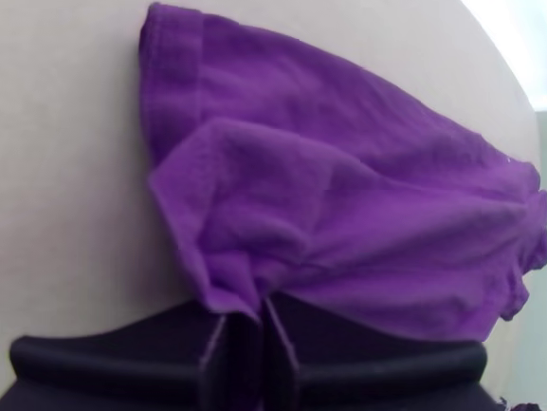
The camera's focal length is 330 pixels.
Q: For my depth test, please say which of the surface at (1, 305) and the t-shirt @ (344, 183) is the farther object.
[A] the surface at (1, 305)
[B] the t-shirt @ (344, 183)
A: [B]
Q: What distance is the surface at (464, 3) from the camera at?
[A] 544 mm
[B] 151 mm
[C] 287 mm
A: [C]
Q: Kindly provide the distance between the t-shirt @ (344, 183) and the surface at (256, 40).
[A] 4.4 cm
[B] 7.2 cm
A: [B]
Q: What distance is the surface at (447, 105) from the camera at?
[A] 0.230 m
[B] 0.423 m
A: [A]
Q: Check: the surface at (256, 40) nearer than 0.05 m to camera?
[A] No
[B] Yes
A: [A]
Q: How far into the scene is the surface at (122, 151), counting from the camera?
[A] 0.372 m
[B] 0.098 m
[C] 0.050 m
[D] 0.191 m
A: [B]
